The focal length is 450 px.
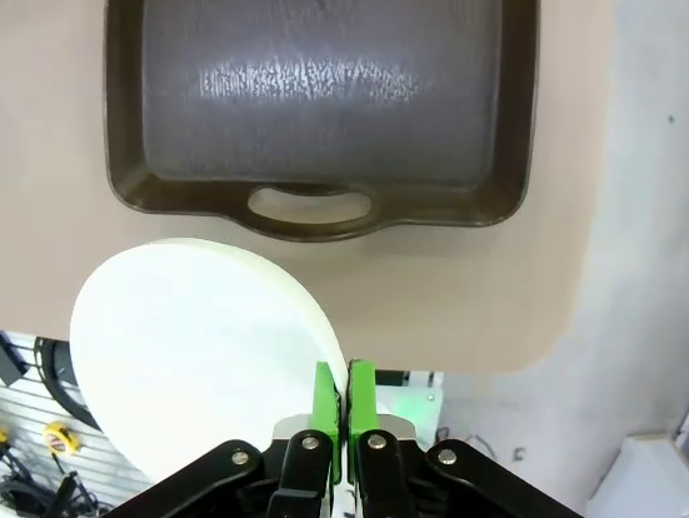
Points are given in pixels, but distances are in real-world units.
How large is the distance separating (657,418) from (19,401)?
2.110 m

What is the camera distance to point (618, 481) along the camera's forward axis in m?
1.502

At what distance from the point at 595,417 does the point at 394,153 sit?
1.665 m

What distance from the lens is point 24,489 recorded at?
0.611 metres

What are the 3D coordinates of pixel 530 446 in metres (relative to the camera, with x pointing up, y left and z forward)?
(-0.718, -0.721, 1.549)

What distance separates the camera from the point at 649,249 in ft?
4.106

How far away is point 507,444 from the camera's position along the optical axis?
1.548 metres

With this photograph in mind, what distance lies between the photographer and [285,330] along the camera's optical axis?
0.164m

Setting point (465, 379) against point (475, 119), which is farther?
point (465, 379)

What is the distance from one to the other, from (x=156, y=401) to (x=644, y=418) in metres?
1.958

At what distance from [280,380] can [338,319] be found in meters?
0.175

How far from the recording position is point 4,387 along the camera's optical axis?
1.912 ft

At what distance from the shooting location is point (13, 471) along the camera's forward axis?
619mm

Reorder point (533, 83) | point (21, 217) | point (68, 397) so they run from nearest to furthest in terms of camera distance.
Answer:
point (533, 83) < point (21, 217) < point (68, 397)

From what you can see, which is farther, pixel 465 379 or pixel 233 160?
pixel 465 379

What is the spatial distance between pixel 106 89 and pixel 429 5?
224mm

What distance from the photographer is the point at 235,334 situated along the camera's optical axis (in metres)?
0.170

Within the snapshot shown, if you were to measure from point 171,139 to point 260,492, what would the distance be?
272mm

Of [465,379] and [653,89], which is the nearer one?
[653,89]

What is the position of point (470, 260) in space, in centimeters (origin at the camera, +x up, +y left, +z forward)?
(-0.1, -9.4, 33.0)

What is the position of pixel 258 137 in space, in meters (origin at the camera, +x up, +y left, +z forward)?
(0.084, 0.059, 0.301)

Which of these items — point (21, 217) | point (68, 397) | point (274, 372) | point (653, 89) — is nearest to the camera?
point (274, 372)

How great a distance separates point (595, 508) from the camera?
1595mm
